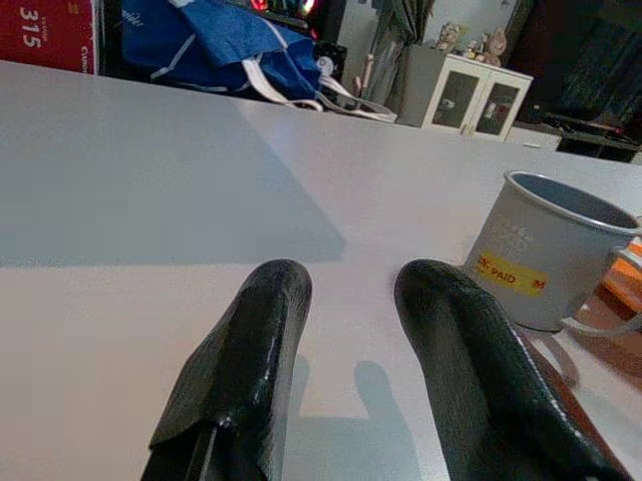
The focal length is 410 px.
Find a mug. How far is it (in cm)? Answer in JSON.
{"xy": [547, 256], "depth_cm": 24.5}
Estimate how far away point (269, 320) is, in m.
0.073
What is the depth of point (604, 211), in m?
0.276
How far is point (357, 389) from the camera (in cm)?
18.0
